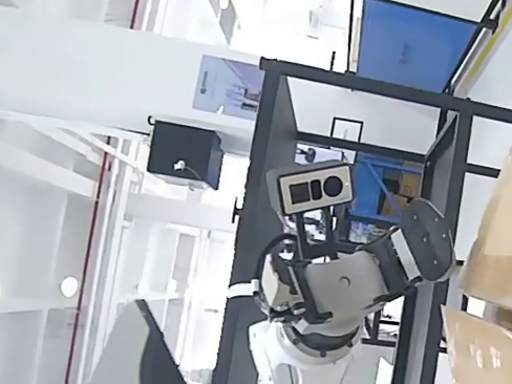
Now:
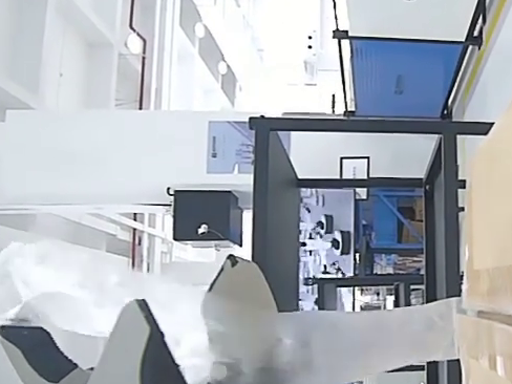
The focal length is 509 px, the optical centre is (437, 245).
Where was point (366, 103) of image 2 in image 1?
[369, 66]
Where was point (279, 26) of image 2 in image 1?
out of view
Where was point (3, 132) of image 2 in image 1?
out of view
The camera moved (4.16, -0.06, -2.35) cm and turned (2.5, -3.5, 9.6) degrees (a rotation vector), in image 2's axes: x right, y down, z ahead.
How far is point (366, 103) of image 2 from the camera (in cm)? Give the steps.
Same point in image 1: (369, 66)
Lens distortion: small
With the camera's turn undone = (369, 66) rotated by (-2.5, 3.5, -9.6) degrees = (375, 103)
Shift in x = 375 − 366 = 9 px, too small to triangulate
Estimated depth ≈ 349.6 cm
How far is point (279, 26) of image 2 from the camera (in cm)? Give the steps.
Same point in image 1: out of view, so can't triangulate
Estimated depth ≈ 519.0 cm
